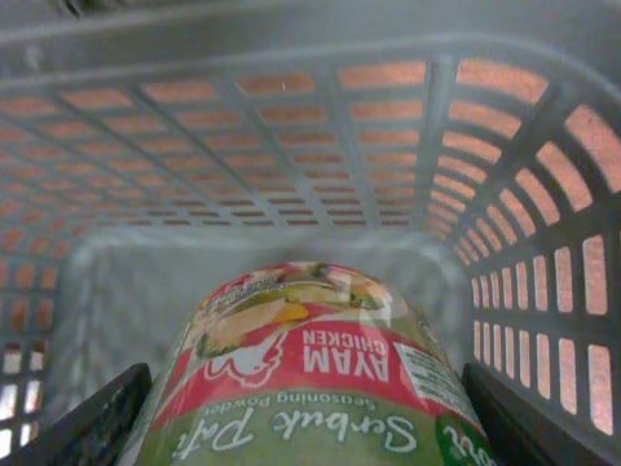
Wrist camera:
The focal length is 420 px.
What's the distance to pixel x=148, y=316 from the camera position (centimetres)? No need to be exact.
about 37 centimetres
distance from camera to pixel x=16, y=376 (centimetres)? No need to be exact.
about 34 centimetres
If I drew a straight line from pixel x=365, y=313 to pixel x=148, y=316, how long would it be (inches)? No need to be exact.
about 13 inches
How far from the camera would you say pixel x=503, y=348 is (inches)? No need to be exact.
about 9 inches
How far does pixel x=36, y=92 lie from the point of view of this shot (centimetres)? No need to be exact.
about 16 centimetres
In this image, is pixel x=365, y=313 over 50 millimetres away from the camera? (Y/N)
Y
